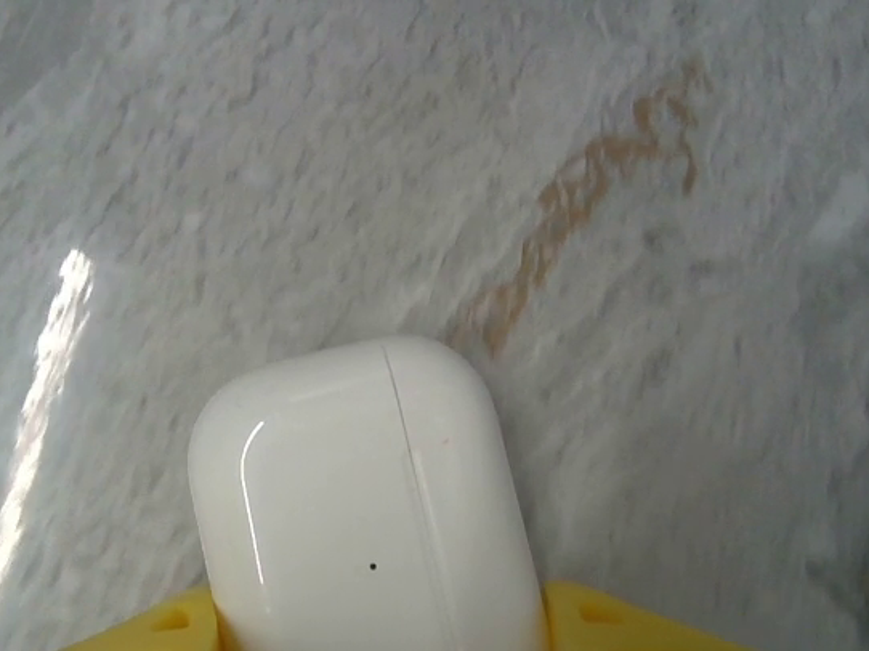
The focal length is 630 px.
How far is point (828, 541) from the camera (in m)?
0.108
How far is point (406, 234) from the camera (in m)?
0.110
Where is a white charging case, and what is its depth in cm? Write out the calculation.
Location: (369, 557)
Edge pixels: (214, 595), (525, 532)
Size in pixels = sqrt((525 - 214)**2 + (595 - 532)**2) = 317 px
Real size ~ 4.3 cm
Distance from the camera = focal length * real size / size in pixels = 630 * 4.3 / 317 = 8.5 cm
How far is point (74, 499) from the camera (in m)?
0.098
